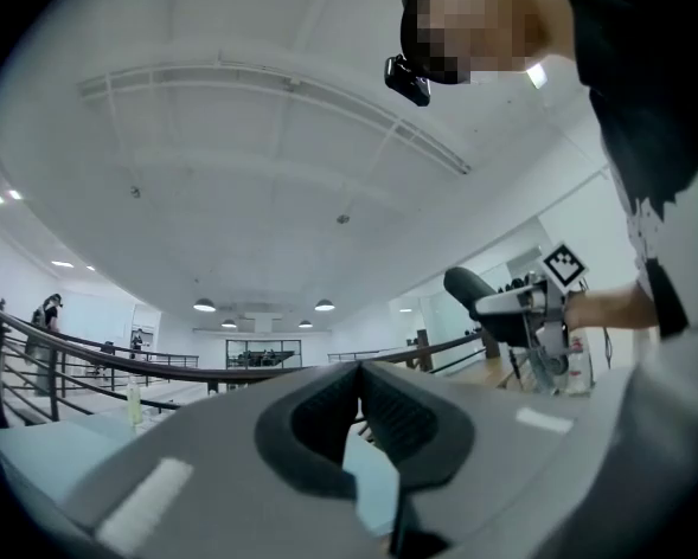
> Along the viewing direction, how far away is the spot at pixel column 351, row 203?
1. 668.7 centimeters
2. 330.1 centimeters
2.
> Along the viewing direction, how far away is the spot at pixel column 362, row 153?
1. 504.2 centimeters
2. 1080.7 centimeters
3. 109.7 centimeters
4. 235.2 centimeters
4.
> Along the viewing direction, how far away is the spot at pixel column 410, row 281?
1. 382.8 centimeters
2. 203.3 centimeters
1.
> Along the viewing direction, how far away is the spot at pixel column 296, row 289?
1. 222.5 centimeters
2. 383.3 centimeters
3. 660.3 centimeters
3.
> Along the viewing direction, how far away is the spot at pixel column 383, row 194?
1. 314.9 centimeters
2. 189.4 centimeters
1.
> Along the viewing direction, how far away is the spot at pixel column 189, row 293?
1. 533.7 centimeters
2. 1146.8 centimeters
1.
